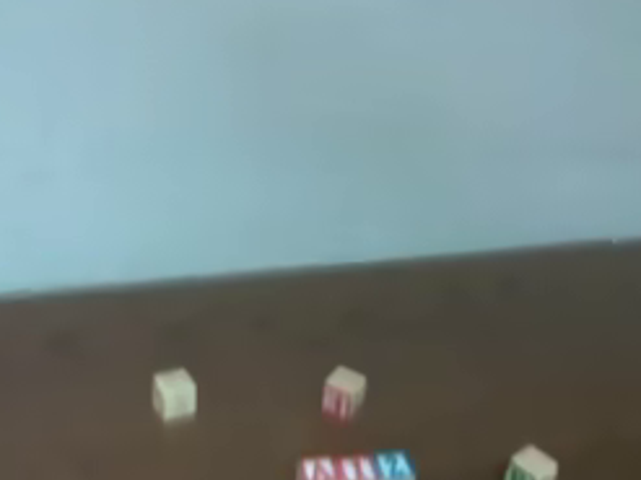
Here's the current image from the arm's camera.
**between pixel 533,60 and pixel 211,63 which is further from camera**
pixel 533,60

**In this picture, how far from the camera is pixel 266,9?**
34.6 inches

**From where this photo was taken, how far away is pixel 486,149?**
41.6 inches

**Pixel 561,14 closer than 20 inches to the lens?**
nope

